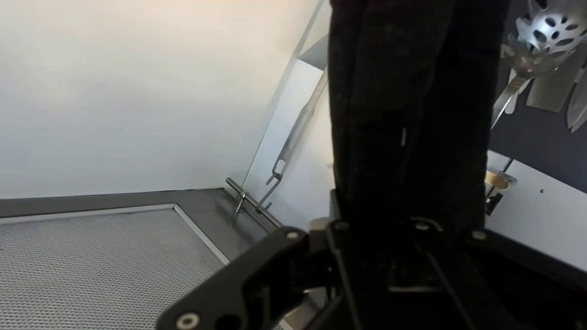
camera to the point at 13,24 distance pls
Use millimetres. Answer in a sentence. From the lens, the point at 13,24 is about 293mm away.
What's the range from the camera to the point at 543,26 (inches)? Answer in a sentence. The point at 543,26 appears at a camera distance of 11.9in.
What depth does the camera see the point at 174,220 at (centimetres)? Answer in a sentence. Relative to the camera, the point at 174,220 sits at a depth of 45.8cm.
